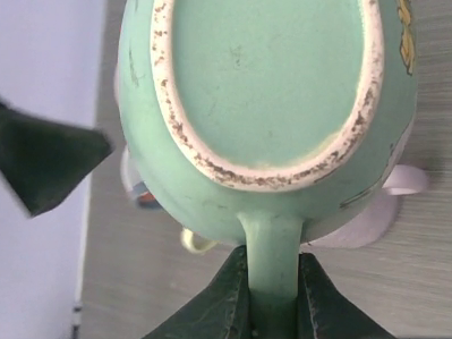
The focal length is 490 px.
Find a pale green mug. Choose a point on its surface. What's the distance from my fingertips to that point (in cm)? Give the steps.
Where the fingertips would meet: pixel (275, 260), depth ≈ 14.9 cm
Pale green mug: pixel (265, 86), depth ≈ 9.9 cm
Ahead = object depth - fingertip depth = 9.9 - 14.9 = -5.0 cm
Right of the fingertips ≈ -0.1 cm
Down from the fingertips ≈ -4.1 cm
Total distance = √(ahead² + right² + down²) = √((-5.0)² + (-0.1)² + (-4.1)²) = 6.5 cm
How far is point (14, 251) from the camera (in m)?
0.764
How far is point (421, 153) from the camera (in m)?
0.424
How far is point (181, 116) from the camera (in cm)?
9.9
